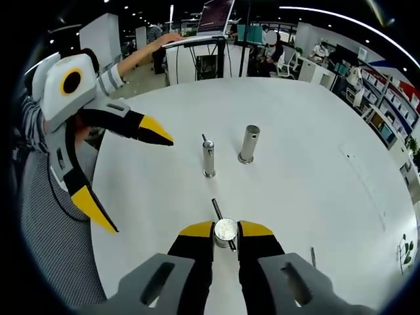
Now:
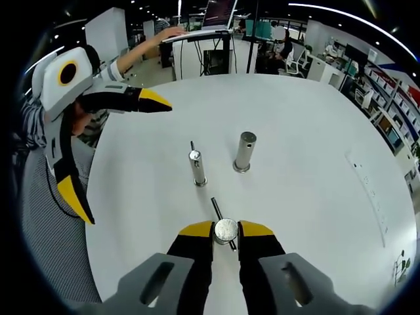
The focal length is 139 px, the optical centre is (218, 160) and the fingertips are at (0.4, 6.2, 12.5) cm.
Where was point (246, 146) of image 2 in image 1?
[252, 137]
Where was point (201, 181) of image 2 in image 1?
[211, 172]
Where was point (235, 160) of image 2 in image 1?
[240, 152]
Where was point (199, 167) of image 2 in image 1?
[212, 156]
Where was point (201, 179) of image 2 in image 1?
[211, 170]
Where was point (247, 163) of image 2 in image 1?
[251, 155]
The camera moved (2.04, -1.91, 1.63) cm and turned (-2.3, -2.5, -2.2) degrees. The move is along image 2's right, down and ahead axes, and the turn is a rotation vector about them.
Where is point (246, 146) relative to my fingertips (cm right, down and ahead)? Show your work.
Same point in image 1: (252, 137)
Lens distortion: small
With the camera's turn undone = (252, 137) rotated by (2.3, 2.5, 2.2) degrees = (260, 132)
Shift in x = 260 - 246 = 14 px
Pixels from centre = 260 - 218 = 42 px
Depth = (focal length * move right - pixels from centre * move ahead) / shift = (139 * 2.04 - 42 * 1.63) / 14 = (283.56 - 68.46) / 14 = 215.1 / 14 = 15.4 cm
Right of the camera = (x - centre x) * depth / focal length = (246 - 218) * 15.4 / 139 = 3.1 cm
Down from the camera = (y - centre y) * depth / focal length = (146 - 160) * 15.4 / 139 = -1.6 cm
From the fingertips = (right, down, depth) - fingertips = (3.1, -1.6, 15.4) - (0.4, 6.2, 12.5) = (2.7, -7.8, 2.9) cm
Is that point where the fingertips would close? no
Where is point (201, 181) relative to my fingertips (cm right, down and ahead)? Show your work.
Same point in image 1: (211, 172)
Lens distortion: small
With the camera's turn undone = (211, 172) rotated by (2.3, 2.5, 2.2) degrees = (217, 166)
Shift in x = 217 - 201 = 16 px
Pixels from centre = 217 - 218 = -1 px
Depth = (focal length * move right - pixels from centre * move ahead) / shift = (139 * 2.04 - (-1) * 1.63) / 16 = (283.56 - (-1.63)) / 16 = 285.19 / 16 = 17.8 cm
Right of the camera = (x - centre x) * depth / focal length = (201 - 218) * 17.8 / 139 = -2.2 cm
Down from the camera = (y - centre y) * depth / focal length = (181 - 160) * 17.8 / 139 = 2.7 cm
From the fingertips = (right, down, depth) - fingertips = (-2.2, 2.7, 17.8) - (0.4, 6.2, 12.5) = (-2.6, -3.5, 5.3) cm
Is that point where the fingertips would close? no
